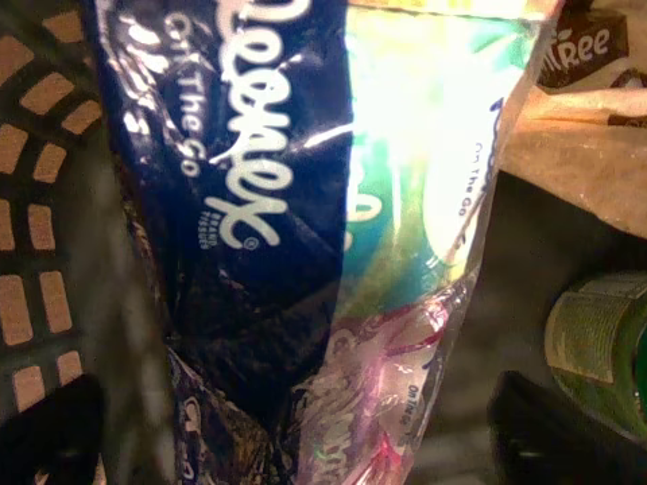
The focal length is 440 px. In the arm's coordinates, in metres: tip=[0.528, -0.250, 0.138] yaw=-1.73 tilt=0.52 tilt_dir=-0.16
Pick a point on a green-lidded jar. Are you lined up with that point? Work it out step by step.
Green-lidded jar: at (644, 334)
Where the gripper would land: (313, 330)
Gap right in the picture ~ 0.115 m
Gap up in the picture ~ 0.006 m
Picture right, in the arm's axes = (cos(yaw), sin(yaw)) = (cos(-1.73), sin(-1.73)) = (-0.159, -0.987)
Picture up, in the arm's axes = (-sin(yaw), cos(yaw)) = (0.987, -0.159)
Move = gap right * picture right + gap up * picture up = 0.115 * (-0.159, -0.987) + 0.006 * (0.987, -0.159) = (-0.012, -0.114) m
Target = tip + move = (0.528, -0.250) + (-0.012, -0.114) = (0.516, -0.364) m
Length of the move = sqrt((-0.012)**2 + (-0.114)**2) = 0.115 m
Lined up (within 0.02 m)? 0.115 >= 0.02, so no
